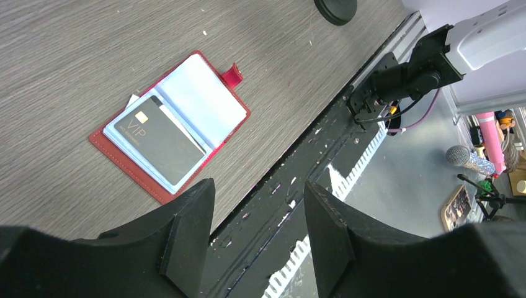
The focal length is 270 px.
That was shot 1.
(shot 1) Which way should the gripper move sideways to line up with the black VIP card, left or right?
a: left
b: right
a
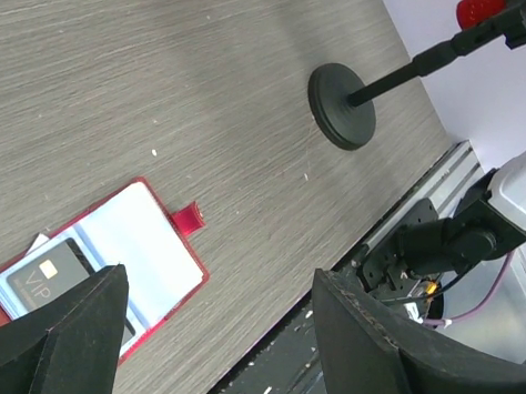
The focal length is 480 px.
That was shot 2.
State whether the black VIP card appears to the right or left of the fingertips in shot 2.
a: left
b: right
a
